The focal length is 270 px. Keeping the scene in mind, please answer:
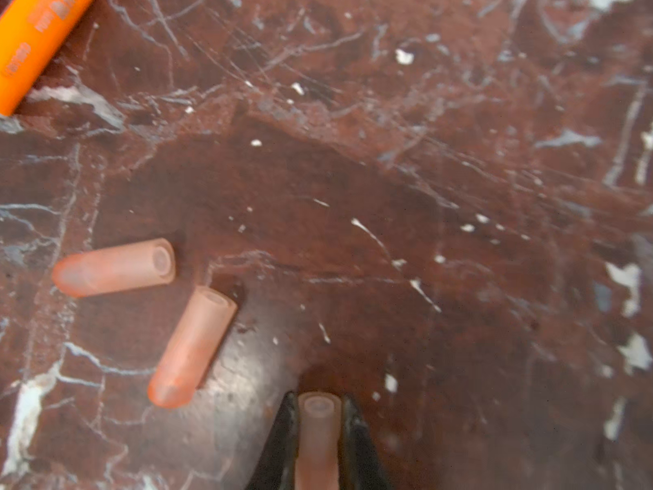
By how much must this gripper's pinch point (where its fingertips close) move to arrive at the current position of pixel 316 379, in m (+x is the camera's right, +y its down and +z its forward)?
(0.001, -0.005, 0.006)

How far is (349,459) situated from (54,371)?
119 millimetres

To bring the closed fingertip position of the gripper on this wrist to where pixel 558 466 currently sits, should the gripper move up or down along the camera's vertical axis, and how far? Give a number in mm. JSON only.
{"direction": "down", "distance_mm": 19}

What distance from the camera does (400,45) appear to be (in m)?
0.109

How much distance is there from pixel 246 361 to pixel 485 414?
8.6 cm

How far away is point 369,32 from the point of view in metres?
0.109

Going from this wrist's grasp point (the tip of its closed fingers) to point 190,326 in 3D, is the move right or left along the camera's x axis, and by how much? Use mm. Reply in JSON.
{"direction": "left", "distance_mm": 40}

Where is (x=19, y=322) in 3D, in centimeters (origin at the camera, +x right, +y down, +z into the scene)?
(-12.3, 2.9, 10.5)

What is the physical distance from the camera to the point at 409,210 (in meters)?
0.104

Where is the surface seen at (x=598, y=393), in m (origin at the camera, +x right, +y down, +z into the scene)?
(0.092, 0.047, 0.098)

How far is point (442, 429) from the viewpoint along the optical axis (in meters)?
0.098

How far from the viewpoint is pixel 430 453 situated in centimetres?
9.7

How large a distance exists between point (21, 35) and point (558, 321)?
0.222 metres

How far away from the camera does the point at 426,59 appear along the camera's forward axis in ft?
0.354

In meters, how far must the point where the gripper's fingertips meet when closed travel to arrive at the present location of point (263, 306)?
0.036

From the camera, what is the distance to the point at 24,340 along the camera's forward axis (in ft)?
0.341

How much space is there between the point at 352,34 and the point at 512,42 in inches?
2.37

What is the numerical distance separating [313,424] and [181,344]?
0.052 m

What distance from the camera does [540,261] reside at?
0.101 metres

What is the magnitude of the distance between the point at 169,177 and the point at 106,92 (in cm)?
4.5

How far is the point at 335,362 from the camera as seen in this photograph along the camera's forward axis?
100mm

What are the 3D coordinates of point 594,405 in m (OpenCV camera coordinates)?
(0.091, 0.051, 0.097)
